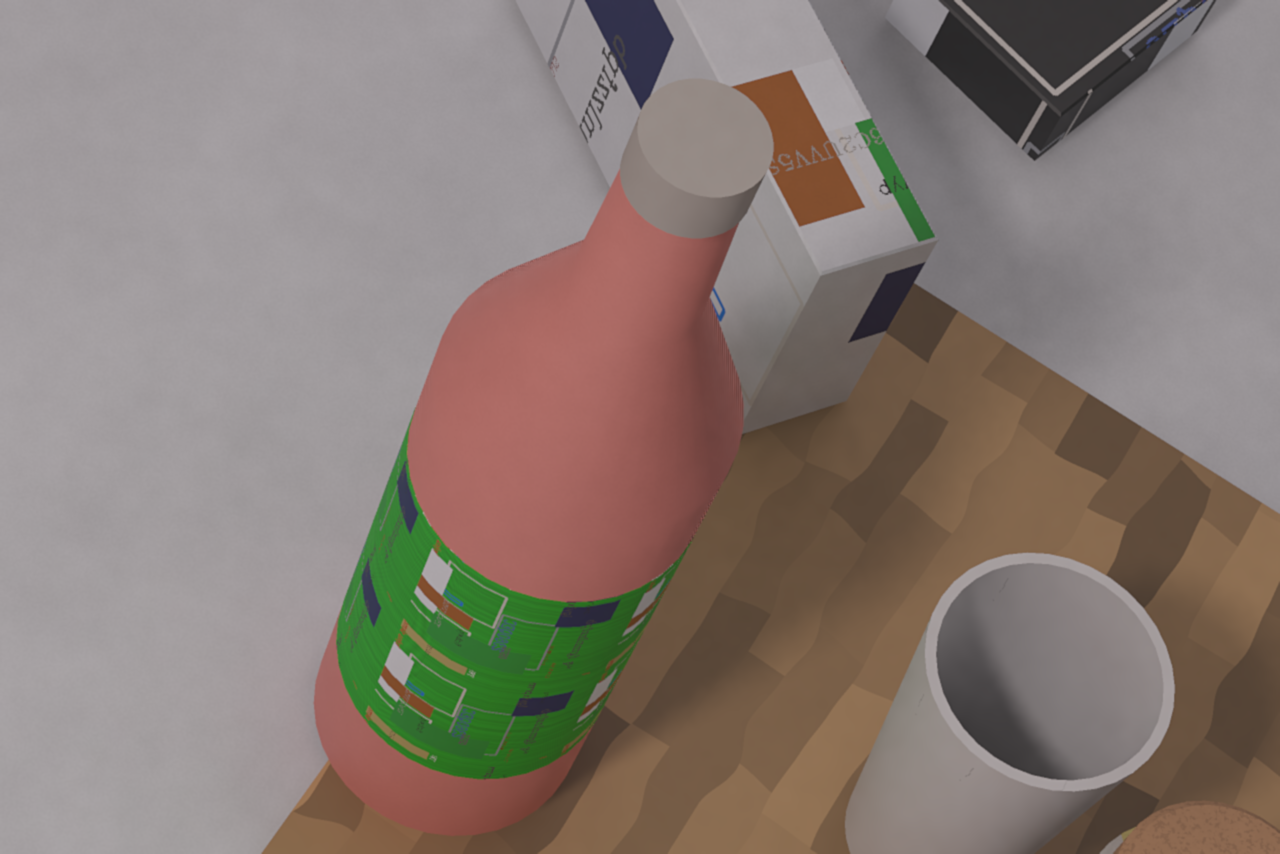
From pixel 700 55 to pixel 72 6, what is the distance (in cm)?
20.4

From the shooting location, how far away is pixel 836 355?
1122 mm

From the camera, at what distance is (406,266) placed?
1.15 metres

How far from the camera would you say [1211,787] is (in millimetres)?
1125

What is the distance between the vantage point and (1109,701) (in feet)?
3.40

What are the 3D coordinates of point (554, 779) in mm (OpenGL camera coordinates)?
(-23, -97, -1057)

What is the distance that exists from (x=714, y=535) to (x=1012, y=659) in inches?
4.43

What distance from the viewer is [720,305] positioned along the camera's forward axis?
1128 mm

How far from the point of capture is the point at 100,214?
113.4 centimetres

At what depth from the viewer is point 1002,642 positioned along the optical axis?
104.9cm

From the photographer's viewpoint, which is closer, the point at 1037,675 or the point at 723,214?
the point at 723,214

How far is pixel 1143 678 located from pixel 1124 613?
0.02m

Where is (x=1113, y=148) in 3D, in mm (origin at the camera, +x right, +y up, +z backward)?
(151, 89, -1230)

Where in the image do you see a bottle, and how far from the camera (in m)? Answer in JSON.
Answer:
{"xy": [547, 488], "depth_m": 0.897}

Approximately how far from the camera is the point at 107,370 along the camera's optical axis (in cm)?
111.0

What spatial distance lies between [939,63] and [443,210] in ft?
0.57

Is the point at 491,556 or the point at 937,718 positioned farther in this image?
the point at 937,718

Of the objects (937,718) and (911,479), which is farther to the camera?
(911,479)
